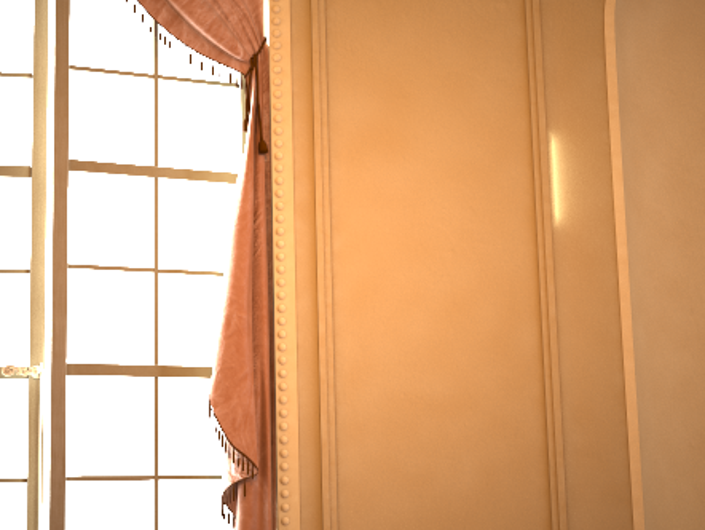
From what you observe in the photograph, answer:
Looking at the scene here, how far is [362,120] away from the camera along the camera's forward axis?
4.31 metres

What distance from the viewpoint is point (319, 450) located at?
4.13m

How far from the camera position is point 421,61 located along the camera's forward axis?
14.2 feet

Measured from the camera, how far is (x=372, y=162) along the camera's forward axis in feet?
14.1

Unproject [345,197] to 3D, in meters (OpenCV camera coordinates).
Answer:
(-0.02, -0.20, 4.27)

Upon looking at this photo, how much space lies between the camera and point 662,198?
14.4ft

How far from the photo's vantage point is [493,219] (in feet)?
13.9

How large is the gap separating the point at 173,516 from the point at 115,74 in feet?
4.50

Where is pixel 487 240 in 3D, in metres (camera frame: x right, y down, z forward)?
(0.40, -0.07, 4.22)

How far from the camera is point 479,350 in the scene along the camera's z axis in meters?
4.16

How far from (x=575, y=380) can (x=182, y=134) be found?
4.72 feet

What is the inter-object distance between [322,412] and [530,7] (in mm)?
1376

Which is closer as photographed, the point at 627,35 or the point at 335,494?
the point at 335,494

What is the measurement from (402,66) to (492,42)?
0.28 m

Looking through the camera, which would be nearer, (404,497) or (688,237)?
(404,497)

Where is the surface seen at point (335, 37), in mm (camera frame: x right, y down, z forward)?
(-52, -700, 4358)

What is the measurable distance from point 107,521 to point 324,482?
652 millimetres

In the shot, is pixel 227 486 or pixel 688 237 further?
pixel 688 237

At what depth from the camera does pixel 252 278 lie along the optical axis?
4.18 meters

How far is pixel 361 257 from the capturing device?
4234mm

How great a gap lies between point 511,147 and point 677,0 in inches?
30.9
